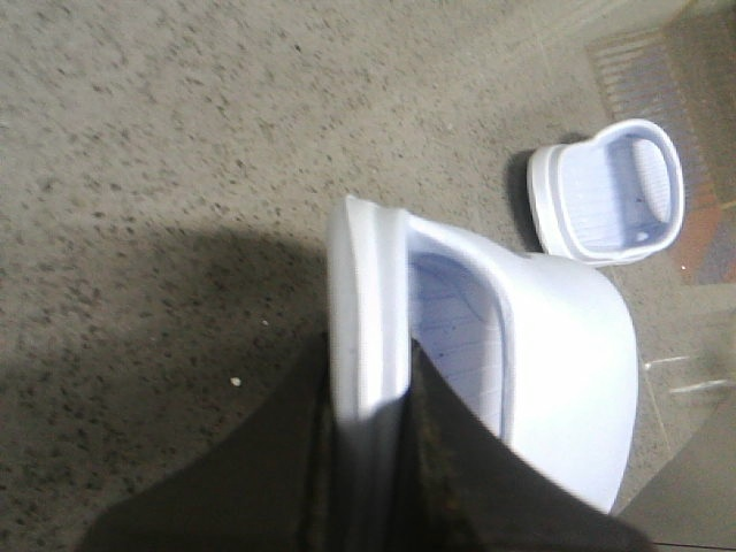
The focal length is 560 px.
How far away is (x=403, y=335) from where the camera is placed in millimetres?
105

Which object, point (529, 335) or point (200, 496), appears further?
point (529, 335)

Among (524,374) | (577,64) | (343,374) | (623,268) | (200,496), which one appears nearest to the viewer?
(200,496)

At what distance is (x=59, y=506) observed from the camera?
0.481 feet

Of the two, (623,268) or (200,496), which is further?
(623,268)

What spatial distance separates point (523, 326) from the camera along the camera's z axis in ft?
0.47

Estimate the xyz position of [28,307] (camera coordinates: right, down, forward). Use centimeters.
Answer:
(-9.2, 1.6, 15.4)

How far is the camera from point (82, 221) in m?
0.17

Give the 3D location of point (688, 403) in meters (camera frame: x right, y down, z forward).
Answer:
(0.249, 0.119, 0.444)

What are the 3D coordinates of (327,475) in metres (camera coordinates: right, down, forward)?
(-0.006, 0.033, 0.083)

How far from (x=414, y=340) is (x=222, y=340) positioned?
0.311 feet

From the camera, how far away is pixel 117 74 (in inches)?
7.56

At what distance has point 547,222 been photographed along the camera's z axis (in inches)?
12.92

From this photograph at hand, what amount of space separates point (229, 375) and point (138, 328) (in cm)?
3.4

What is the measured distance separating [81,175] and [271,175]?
0.07 m

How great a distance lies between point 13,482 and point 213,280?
79 mm

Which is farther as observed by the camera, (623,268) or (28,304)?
(623,268)

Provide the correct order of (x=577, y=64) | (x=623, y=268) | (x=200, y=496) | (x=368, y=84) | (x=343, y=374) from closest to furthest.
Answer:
(x=200, y=496), (x=343, y=374), (x=368, y=84), (x=623, y=268), (x=577, y=64)

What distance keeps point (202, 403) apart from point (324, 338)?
0.08m

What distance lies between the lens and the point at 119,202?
0.589 ft

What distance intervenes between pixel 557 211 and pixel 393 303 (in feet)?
0.81

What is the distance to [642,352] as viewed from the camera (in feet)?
1.35

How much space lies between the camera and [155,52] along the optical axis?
0.671ft
